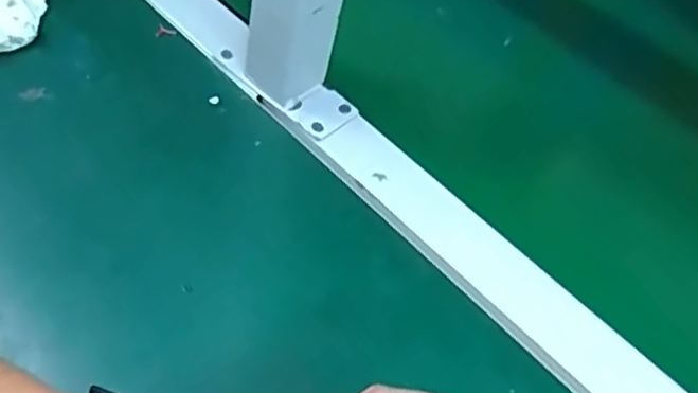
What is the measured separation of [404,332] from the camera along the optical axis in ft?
1.239

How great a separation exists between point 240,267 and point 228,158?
76 millimetres

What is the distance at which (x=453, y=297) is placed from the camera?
39.3cm

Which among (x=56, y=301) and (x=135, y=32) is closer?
(x=56, y=301)

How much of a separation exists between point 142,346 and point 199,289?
0.146ft

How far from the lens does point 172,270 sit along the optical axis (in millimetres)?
370

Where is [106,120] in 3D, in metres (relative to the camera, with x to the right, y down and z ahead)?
(-0.152, -0.048, 0.418)

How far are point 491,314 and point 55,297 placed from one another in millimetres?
235

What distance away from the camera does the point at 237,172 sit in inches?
16.36

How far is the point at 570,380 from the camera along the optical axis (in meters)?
0.386

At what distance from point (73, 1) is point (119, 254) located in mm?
218

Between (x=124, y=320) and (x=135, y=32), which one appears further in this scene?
(x=135, y=32)

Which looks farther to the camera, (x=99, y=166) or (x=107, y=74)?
(x=107, y=74)

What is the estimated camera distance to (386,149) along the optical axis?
0.439 m

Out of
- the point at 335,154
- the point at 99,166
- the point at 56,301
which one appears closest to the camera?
the point at 56,301

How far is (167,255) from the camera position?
1.228 ft

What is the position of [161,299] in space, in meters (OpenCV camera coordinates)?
(-0.100, 0.055, 0.360)

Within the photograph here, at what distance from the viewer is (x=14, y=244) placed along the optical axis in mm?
355

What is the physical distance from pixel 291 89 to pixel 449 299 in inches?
6.30

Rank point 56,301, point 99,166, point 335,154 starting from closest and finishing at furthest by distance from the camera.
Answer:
point 56,301 < point 99,166 < point 335,154

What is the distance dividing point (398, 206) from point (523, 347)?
0.337ft

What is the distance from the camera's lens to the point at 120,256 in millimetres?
367

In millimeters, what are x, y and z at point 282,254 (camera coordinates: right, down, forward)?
(-38, 32, 387)
